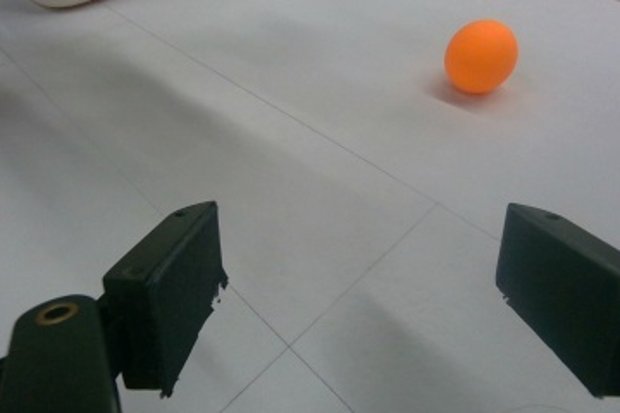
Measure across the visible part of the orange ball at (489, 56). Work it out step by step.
Real size ≈ 3.9 cm
Edges: (445, 56), (517, 56)
Size in the image = 517 − 445 = 72 px
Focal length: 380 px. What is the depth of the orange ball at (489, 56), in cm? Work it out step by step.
Distance from the camera = focal length × real size / size in the image = 380 × 3.9 / 72 = 20.6 cm
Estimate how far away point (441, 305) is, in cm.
14.1
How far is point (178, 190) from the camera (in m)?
0.185
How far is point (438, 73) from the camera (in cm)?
24.9
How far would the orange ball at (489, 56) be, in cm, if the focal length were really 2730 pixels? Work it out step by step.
Distance from the camera = focal length × real size / size in the image = 2730 × 3.9 / 72 = 147.9 cm
